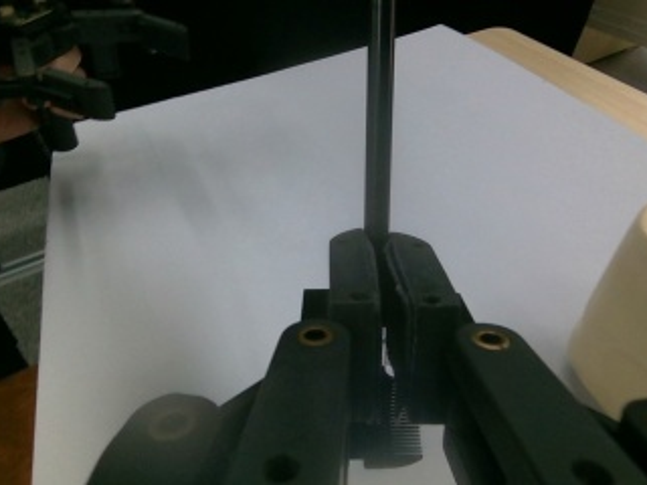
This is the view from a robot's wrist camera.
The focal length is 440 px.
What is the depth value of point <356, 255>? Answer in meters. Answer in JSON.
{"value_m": 0.089}
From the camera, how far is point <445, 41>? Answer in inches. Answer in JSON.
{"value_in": 21.4}
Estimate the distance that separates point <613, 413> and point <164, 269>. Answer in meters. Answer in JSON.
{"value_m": 0.292}
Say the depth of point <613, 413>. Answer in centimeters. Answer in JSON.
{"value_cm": 20.9}
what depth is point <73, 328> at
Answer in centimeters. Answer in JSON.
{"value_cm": 29.9}
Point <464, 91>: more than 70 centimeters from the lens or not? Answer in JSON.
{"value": false}
